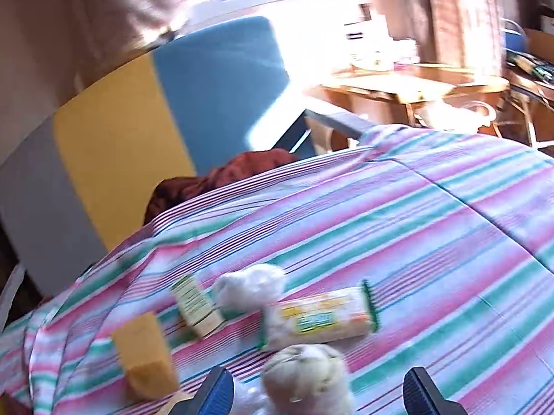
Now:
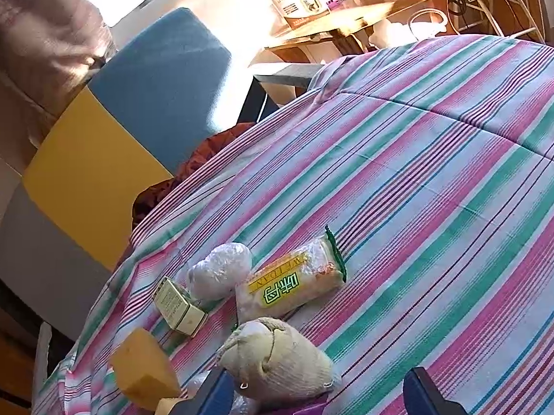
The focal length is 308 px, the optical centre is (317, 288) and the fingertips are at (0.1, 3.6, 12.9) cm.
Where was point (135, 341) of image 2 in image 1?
[148, 324]
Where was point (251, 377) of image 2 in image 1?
[305, 394]
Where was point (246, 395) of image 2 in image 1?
[283, 408]
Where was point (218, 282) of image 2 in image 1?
[250, 296]
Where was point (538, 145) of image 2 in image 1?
[549, 262]
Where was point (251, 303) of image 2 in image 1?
[283, 327]
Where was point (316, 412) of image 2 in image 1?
out of view
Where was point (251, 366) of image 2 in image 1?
[308, 384]
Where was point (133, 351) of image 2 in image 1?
[145, 334]
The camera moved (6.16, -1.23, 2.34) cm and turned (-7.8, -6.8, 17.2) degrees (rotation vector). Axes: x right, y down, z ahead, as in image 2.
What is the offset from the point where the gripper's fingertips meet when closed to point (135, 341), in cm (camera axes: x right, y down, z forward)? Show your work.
Match in image 1: (148, 324)
Lens distortion: too large to triangulate
Estimated depth ≈ 27.2 cm
Right of the camera ≈ -18.6 cm
Down from the camera ≈ 5.4 cm
Offset = (right, down, depth) − fingertips = (-18.6, 5.4, 27.2) − (0.1, 3.6, 12.9) = (-18.7, 1.8, 14.3) cm
Between the fingers? no
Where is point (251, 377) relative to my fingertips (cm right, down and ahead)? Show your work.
Match in image 1: (305, 394)
Lens distortion: small
With the camera's turn undone = (305, 394) rotated by (7.8, 6.8, -17.2) degrees = (366, 344)
Parallax in x = 366 − 251 = 115 px
Pixels from centre = 366 − 317 = 49 px
Depth = (focal length × move right − pixels from centre × move ahead) ÷ parallax = (308 × 6.16 − 49 × 2.34) ÷ 115 = (1897.28 − 114.66) ÷ 115 = 1782.62 ÷ 115 = 15.5 cm
Right of the camera ≈ -3.5 cm
Down from the camera ≈ 4.7 cm
Offset = (right, down, depth) − fingertips = (-3.5, 4.7, 15.5) − (0.1, 3.6, 12.9) = (-3.6, 1.1, 2.6) cm
Between the fingers? no
